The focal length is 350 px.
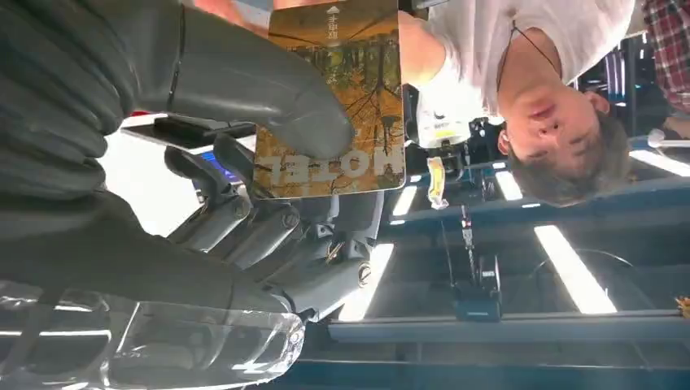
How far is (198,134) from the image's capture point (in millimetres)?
1231

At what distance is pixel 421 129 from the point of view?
1962 mm

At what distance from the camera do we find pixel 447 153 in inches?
83.79
